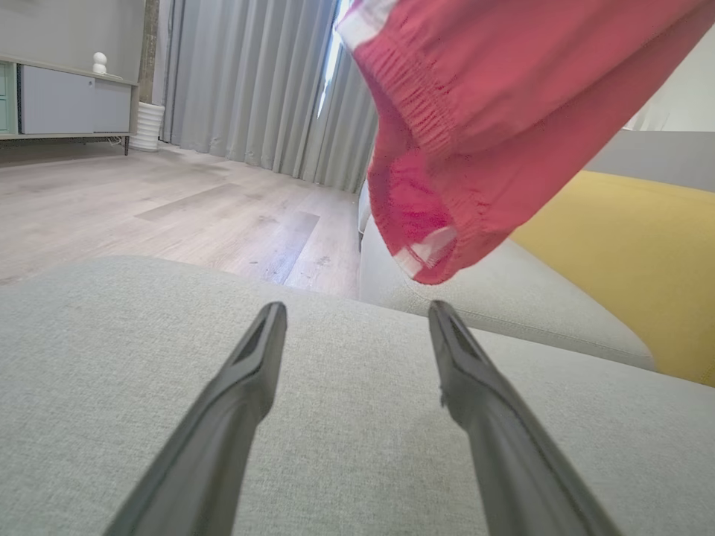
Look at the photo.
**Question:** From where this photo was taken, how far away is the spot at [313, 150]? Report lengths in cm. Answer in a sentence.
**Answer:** Seen from the camera, the spot at [313, 150] lies at a depth of 358.3 centimeters.

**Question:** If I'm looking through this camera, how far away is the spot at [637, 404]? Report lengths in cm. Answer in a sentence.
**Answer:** The camera is separated from the spot at [637, 404] by 38.5 centimeters.

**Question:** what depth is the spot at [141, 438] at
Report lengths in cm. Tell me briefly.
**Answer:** The spot at [141, 438] is at a depth of 20.3 centimeters.

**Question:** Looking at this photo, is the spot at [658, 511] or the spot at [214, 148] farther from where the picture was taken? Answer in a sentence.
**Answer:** For the spot at [658, 511] versus the spot at [214, 148], the deeper object is the spot at [214, 148].

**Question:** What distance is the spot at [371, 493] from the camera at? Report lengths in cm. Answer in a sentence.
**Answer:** The camera sees the spot at [371, 493] at a depth of 20.9 centimeters.

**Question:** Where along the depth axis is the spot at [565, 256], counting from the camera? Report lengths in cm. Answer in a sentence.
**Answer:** The spot at [565, 256] has a depth from the camera of 116.9 centimeters.

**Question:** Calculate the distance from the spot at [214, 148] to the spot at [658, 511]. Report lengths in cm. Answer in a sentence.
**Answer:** Between the spot at [214, 148] and the spot at [658, 511], the distance is 391.1 centimeters.

